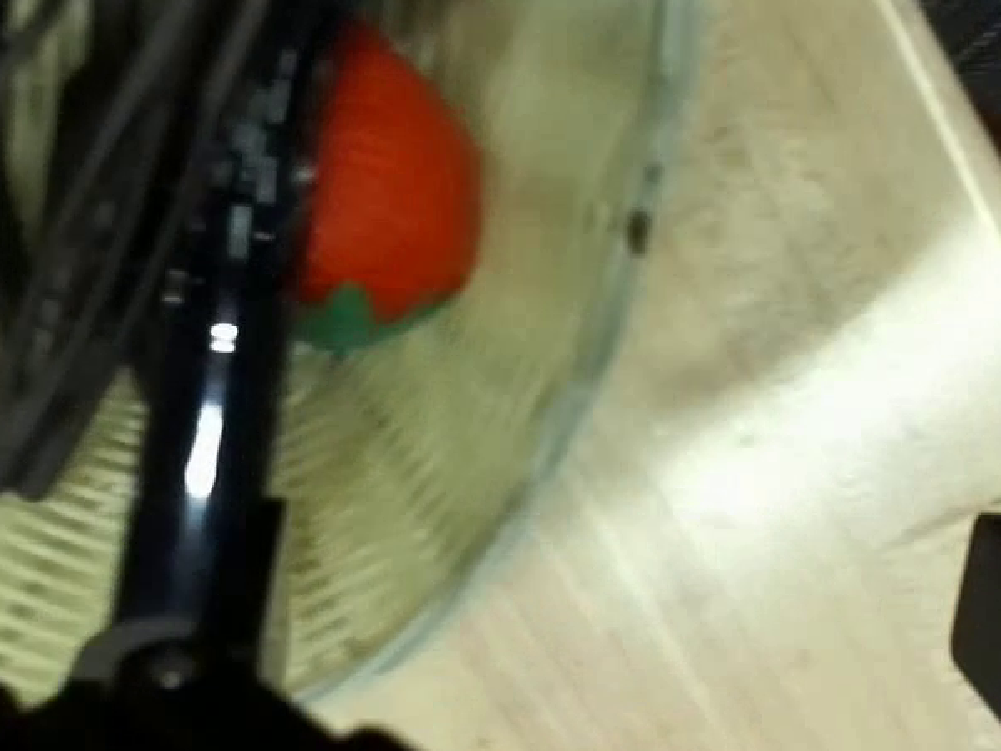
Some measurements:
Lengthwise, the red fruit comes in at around 42 mm.
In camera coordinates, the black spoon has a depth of 181 mm.
